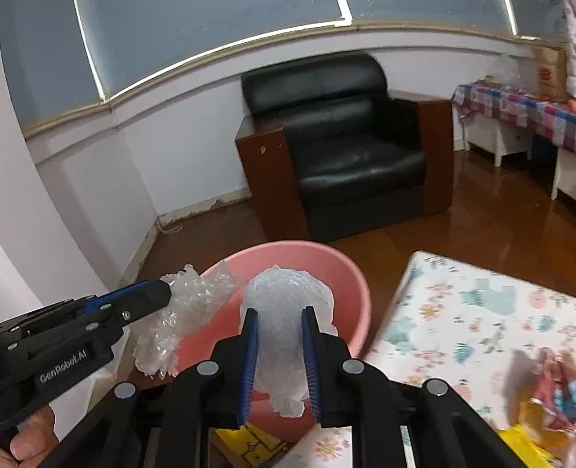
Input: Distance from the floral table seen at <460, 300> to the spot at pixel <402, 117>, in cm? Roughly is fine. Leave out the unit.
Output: 105
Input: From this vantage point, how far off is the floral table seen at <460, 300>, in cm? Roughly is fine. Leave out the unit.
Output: 25
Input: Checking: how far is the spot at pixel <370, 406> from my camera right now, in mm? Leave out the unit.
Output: 58
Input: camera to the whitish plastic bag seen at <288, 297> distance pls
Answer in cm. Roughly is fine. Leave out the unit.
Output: 13
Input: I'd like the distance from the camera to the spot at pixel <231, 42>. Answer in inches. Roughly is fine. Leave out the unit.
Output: 51
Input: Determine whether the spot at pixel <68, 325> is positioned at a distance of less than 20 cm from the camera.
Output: yes
